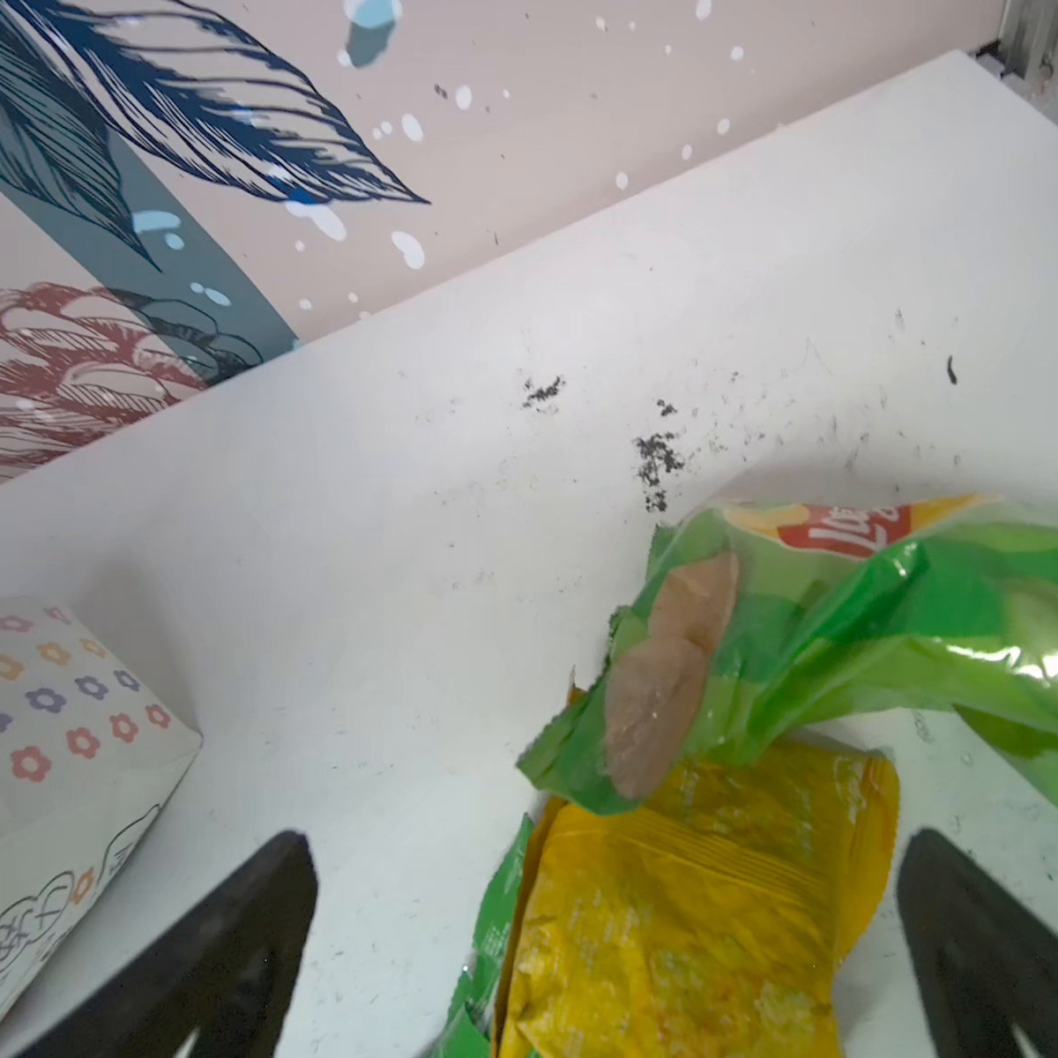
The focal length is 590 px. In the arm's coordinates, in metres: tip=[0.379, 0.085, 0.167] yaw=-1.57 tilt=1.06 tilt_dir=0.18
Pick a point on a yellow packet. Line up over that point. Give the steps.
Yellow packet: at (690, 915)
Where the gripper would land: (707, 892)
Offset right in the picture ≈ -0.005 m
Offset up in the picture ≈ -0.005 m
Picture right, in the arm's axes = (cos(yaw), sin(yaw)) = (cos(-1.57), sin(-1.57)) = (0.001, -1.000)
Picture up, in the arm's axes = (-sin(yaw), cos(yaw)) = (1.000, 0.001)
Move = offset right · picture right + offset up · picture up = -0.005 · (0.001, -1.000) + (-0.005) · (1.000, 0.001) = (-0.005, 0.005) m
Goal = tip + move = (0.379, 0.085) + (-0.005, 0.005) = (0.374, 0.090) m
Distance to move = √((-0.005)² + 0.005²) = 0.007 m
Already lined up (within 0.02 m)? 0.007 < 0.02, so yes
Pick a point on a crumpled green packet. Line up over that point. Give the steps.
Crumpled green packet: at (1046, 659)
Where the gripper would land: (707, 892)
Offset right in the picture ≈ 0.077 m
Offset up in the picture ≈ 0.032 m
Picture right, in the arm's axes = (cos(yaw), sin(yaw)) = (cos(-1.57), sin(-1.57)) = (0.001, -1.000)
Picture up, in the arm's axes = (-sin(yaw), cos(yaw)) = (1.000, 0.001)
Move = offset right · picture right + offset up · picture up = 0.077 · (0.001, -1.000) + 0.032 · (1.000, 0.001) = (0.032, -0.077) m
Goal = tip + move = (0.379, 0.085) + (0.032, -0.077) = (0.411, 0.008) m
Distance to move = √(0.032² + (-0.077)²) = 0.083 m
Already lined up (within 0.02 m)? 0.083 ≥ 0.02, so no
